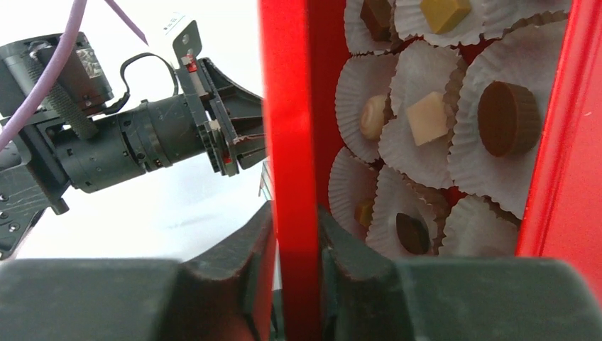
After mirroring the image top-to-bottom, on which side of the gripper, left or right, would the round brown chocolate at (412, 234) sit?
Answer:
right
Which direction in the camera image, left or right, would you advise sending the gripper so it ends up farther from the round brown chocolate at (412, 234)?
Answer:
left
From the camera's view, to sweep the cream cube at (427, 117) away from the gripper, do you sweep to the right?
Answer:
yes
